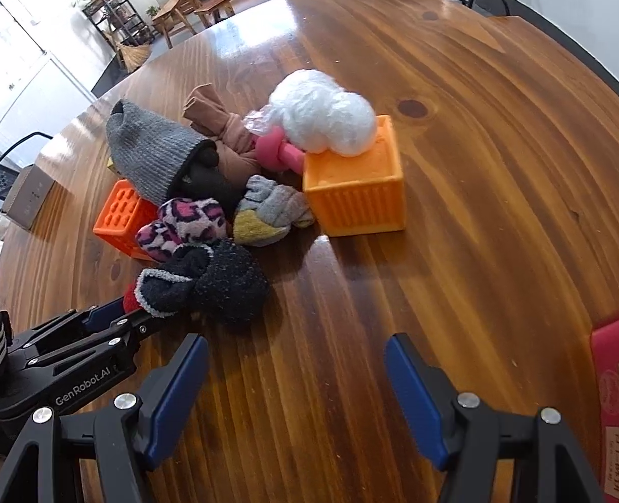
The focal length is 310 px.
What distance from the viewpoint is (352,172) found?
0.158m

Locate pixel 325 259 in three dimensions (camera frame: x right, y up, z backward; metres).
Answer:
(0.010, -0.005, -0.201)

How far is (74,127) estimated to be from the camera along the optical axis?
20.42 inches

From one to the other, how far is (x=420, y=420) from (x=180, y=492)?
18.3cm

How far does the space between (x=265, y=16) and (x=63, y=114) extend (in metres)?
2.685

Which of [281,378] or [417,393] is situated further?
[281,378]

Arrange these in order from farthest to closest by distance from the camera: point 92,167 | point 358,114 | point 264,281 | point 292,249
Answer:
point 92,167 → point 292,249 → point 264,281 → point 358,114

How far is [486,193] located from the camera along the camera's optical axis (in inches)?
7.37

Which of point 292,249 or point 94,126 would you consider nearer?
point 292,249

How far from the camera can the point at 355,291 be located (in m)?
0.186

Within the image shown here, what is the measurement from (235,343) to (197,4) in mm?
3389

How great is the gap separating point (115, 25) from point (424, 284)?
415.4cm

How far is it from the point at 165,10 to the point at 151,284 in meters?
3.479

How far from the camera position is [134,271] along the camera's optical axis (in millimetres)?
248

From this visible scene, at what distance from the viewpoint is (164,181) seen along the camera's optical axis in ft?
0.578

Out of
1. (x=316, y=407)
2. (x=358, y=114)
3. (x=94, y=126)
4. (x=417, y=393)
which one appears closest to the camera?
(x=417, y=393)

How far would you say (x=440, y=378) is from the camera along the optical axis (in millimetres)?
86

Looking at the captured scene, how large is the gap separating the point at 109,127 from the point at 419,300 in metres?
0.239

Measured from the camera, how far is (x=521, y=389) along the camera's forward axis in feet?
0.431

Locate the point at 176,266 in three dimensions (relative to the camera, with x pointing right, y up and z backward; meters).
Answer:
(-0.077, -0.009, -0.171)

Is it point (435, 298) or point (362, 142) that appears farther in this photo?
point (435, 298)

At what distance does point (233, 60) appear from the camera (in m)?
0.374

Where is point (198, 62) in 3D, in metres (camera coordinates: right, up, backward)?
(-0.176, 0.307, -0.413)
